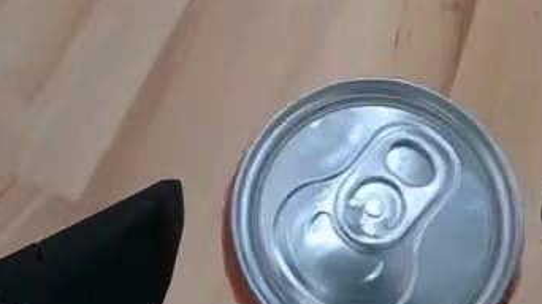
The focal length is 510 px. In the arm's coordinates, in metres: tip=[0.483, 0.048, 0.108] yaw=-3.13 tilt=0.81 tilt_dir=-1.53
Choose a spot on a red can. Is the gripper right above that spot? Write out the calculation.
Red can: pixel (371, 236)
Going straight down, the gripper lands at: (372, 196)
Gap right in the image: about -0.001 m
Gap up in the image: about -0.012 m
Image right, in the arm's axes = (cos(yaw), sin(yaw)) = (cos(-3.13), sin(-3.13)) = (-1.000, -0.012)
Image up, in the arm's axes = (-sin(yaw), cos(yaw)) = (0.012, -1.000)
Move = gap right * image right + gap up * image up = -0.001 * (-1.000, -0.012) + (-0.012) * (0.012, -1.000) = (0.001, 0.012) m
Target = tip + move = (0.483, 0.048) + (0.001, 0.012) = (0.484, 0.060) m
Length of the move = sqrt(0.001^2 + 0.012^2) = 0.012 m
Lined up (within 0.02 m)? 0.012 < 0.02, so yes
